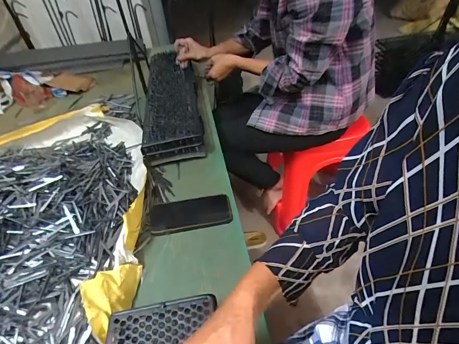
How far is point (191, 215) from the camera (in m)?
0.603
